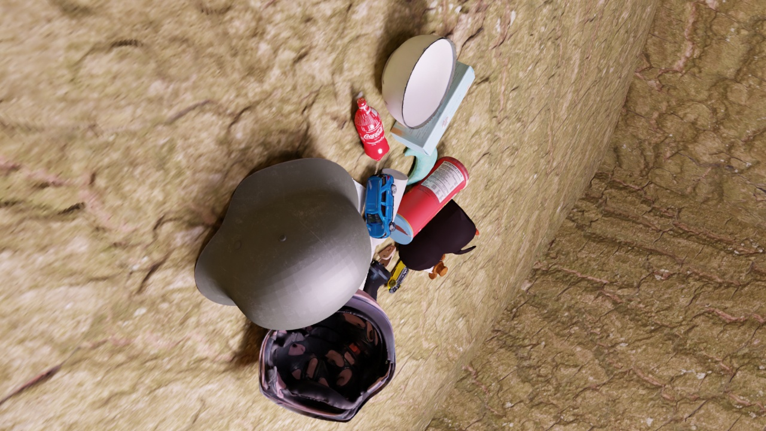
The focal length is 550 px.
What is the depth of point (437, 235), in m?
1.192
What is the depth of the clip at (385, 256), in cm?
123.9
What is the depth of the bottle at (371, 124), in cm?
89.2
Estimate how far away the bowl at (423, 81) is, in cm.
89.6
